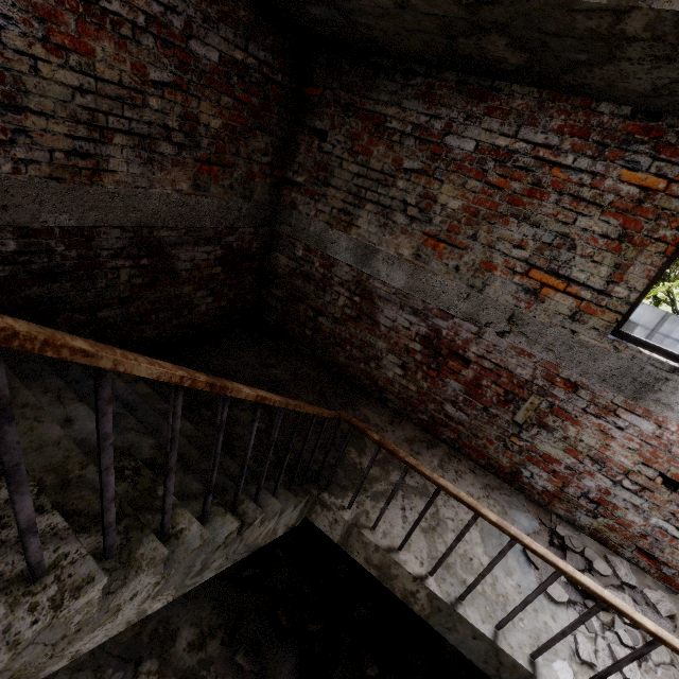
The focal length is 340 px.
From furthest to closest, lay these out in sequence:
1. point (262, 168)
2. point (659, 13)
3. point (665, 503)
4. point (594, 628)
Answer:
point (262, 168), point (665, 503), point (594, 628), point (659, 13)

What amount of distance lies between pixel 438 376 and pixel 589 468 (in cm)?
157

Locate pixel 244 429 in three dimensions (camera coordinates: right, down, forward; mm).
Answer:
(-874, 825, 3125)

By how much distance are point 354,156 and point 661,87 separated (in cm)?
236

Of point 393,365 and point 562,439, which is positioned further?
point 393,365

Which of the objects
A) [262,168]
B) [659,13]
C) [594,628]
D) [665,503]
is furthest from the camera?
[262,168]

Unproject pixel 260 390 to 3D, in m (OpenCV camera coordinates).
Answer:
(-0.34, 0.22, 1.48)

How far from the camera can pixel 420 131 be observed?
3.14 m

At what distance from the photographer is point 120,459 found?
1609mm

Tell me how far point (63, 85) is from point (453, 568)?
432 cm

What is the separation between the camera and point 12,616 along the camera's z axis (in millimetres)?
863

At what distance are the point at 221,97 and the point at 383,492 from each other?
12.5 ft

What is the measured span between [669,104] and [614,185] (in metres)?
0.51

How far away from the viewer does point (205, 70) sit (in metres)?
2.81

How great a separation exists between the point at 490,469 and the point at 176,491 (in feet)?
10.5

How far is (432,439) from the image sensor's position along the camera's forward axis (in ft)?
12.7

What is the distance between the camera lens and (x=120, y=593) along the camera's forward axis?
1.09 m

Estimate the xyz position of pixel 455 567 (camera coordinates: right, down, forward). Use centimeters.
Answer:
(90, 177, 263)

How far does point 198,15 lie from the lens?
259 centimetres

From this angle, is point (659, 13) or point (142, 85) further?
point (142, 85)

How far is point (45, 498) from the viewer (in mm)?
1117

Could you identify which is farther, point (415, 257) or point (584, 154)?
point (415, 257)

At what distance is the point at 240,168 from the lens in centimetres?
354
